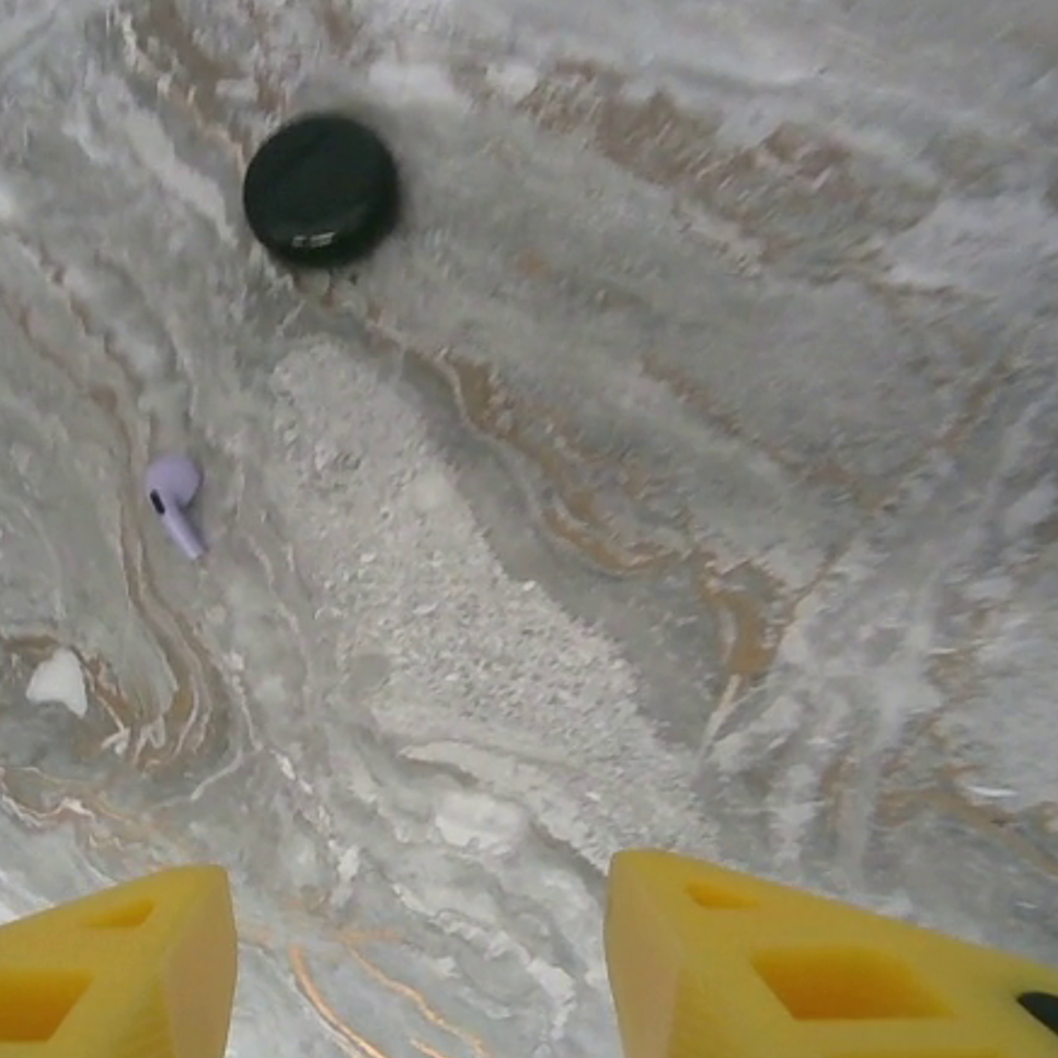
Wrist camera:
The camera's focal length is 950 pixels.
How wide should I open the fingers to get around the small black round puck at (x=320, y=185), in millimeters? about 47 millimeters
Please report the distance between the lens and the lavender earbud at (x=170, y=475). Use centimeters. about 28 centimeters
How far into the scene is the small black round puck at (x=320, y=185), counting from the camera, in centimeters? about 28 centimeters
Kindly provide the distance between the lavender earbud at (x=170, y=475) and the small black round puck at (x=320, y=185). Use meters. about 0.10 meters
